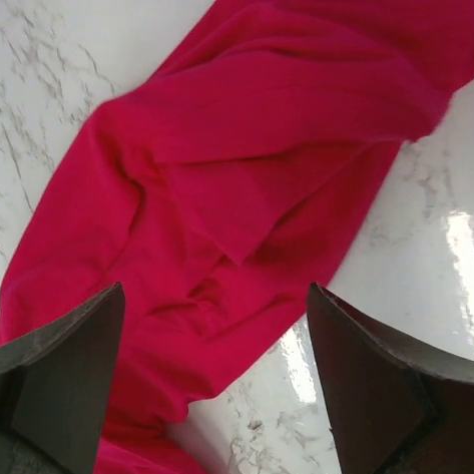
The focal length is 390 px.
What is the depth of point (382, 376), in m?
0.08
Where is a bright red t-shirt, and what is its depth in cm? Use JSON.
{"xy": [252, 149], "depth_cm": 22.1}
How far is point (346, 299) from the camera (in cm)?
24.2
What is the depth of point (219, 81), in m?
0.23
